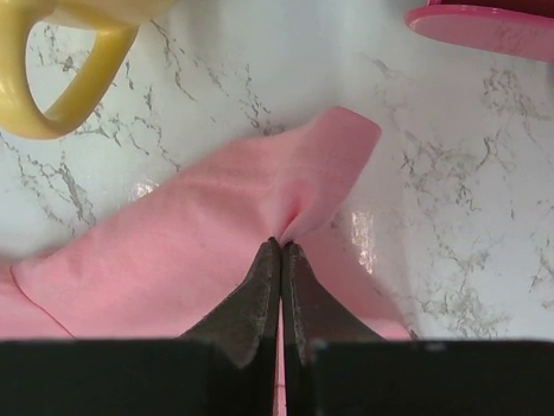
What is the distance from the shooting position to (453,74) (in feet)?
0.651

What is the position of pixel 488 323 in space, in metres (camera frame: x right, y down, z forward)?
(0.100, 0.055, 0.217)

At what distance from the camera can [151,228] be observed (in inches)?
7.89

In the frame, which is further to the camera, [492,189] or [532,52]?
[492,189]

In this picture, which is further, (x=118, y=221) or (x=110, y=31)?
(x=118, y=221)

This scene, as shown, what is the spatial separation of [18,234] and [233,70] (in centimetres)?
13.0

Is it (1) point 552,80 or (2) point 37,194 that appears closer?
(1) point 552,80

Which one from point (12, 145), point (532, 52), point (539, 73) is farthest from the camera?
point (12, 145)

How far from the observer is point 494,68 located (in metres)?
0.197

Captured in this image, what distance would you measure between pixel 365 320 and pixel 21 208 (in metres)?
0.171

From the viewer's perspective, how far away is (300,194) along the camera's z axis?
159 millimetres

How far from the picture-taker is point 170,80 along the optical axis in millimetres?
208

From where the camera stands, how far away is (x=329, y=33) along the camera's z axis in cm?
19.9

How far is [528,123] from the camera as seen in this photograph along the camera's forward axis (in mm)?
200

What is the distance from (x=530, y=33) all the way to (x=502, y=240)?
0.096m

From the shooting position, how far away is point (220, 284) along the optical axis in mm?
198

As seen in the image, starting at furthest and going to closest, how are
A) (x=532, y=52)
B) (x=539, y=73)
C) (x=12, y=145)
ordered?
(x=12, y=145)
(x=539, y=73)
(x=532, y=52)

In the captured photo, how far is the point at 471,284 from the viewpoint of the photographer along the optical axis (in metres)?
0.214

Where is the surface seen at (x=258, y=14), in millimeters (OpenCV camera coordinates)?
(-8, -84, 200)

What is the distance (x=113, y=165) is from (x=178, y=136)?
3.4 cm

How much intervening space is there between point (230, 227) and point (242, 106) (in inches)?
2.20

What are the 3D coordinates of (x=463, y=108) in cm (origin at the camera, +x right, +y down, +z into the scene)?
(8.2, -4.4, 20.1)

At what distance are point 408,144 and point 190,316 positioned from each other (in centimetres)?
12.3
